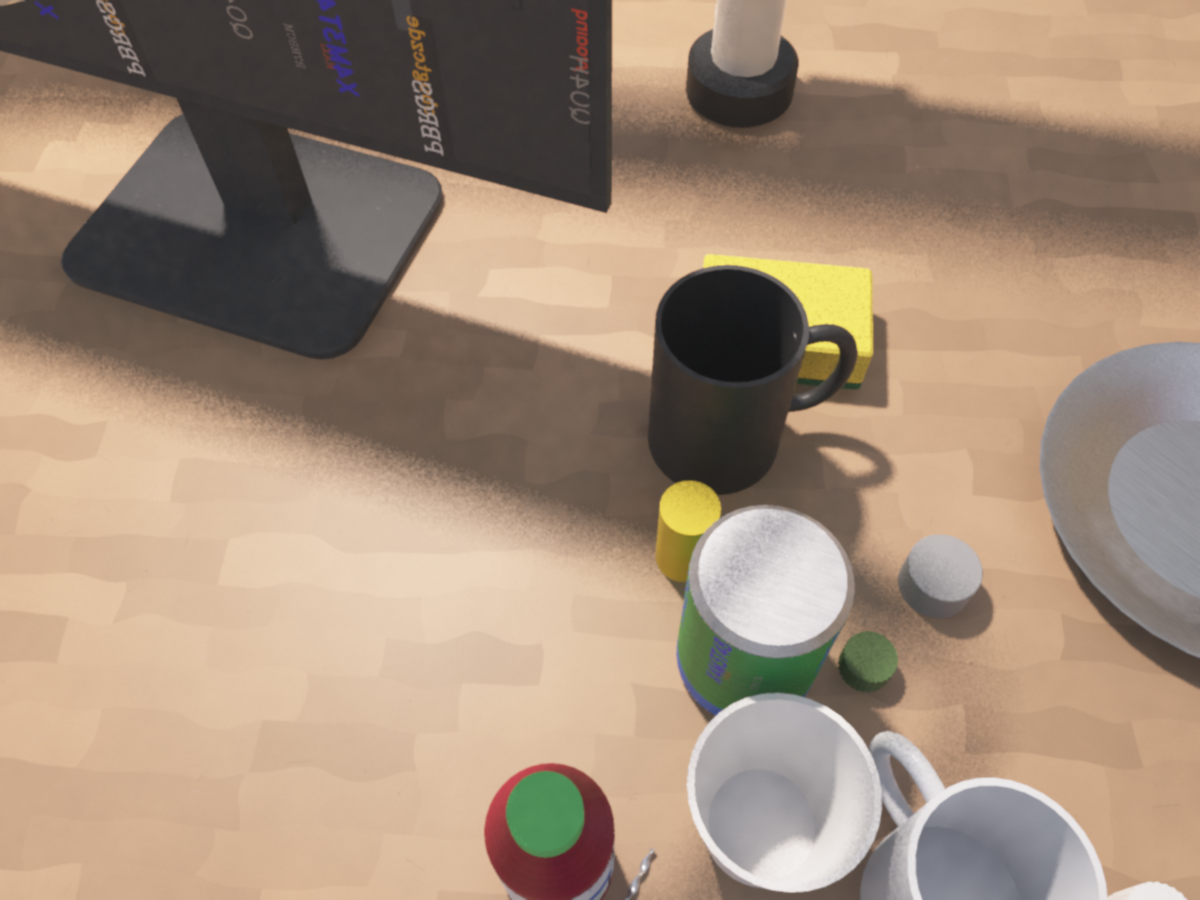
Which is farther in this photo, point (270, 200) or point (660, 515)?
point (270, 200)

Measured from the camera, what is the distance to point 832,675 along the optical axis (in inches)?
21.76

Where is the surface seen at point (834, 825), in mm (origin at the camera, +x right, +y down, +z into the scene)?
(109, 175, 484)

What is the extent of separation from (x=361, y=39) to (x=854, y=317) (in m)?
0.319

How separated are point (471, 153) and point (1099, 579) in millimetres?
410

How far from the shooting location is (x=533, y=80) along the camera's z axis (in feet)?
1.671

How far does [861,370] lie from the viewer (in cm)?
62.7

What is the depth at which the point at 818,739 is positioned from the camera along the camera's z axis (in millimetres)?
479

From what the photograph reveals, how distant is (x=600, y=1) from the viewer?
0.458 metres

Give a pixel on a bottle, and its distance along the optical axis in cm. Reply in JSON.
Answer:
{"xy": [551, 835], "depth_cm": 39.7}

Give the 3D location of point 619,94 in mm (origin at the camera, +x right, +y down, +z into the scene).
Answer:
(15, -268, 784)

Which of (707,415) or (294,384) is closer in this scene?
(707,415)

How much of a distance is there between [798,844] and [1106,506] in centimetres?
26.8

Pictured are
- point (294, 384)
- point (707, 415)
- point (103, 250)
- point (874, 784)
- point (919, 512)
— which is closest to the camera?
point (874, 784)

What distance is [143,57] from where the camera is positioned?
0.599 m

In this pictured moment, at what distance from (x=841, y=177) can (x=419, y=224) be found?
0.979ft

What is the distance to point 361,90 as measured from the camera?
558 mm

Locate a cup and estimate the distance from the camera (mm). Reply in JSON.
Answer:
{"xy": [784, 793], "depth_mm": 518}

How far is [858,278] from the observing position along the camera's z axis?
2.107ft
